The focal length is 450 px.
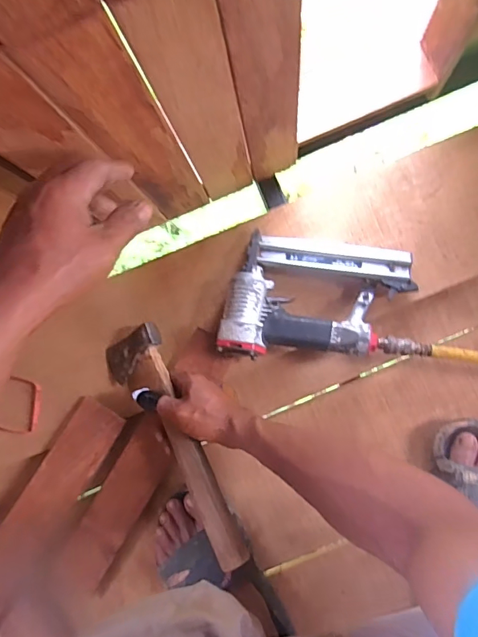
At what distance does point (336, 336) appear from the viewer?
0.55m

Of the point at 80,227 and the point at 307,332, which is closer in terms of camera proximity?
the point at 80,227

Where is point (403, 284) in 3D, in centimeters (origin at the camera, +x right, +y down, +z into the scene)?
(21.1, -4.1, 55.4)

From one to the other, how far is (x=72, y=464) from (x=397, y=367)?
0.46 m

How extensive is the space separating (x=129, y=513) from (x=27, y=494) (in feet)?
0.44

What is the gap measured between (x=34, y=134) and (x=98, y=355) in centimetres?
32.9

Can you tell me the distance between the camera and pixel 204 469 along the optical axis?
0.54 meters

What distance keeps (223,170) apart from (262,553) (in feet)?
1.67

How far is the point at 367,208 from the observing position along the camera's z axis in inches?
23.63

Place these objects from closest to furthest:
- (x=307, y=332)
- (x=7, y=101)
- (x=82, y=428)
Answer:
1. (x=7, y=101)
2. (x=307, y=332)
3. (x=82, y=428)

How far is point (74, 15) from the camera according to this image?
27.9 cm

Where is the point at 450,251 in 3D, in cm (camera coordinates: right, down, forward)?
(28.5, -8.8, 57.9)

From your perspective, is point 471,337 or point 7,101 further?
point 471,337

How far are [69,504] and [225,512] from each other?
221mm

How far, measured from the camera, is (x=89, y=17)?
0.931 ft

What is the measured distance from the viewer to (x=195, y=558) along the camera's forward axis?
1.841ft

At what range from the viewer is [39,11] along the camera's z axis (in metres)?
0.27

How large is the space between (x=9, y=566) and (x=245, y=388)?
38.0cm

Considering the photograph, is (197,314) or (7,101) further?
(197,314)

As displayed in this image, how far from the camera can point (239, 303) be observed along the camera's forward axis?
0.56 m

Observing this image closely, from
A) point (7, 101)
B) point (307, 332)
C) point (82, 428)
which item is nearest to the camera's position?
point (7, 101)

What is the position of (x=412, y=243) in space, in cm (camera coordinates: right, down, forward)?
(23.7, -9.9, 58.9)

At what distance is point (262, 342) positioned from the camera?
557 millimetres
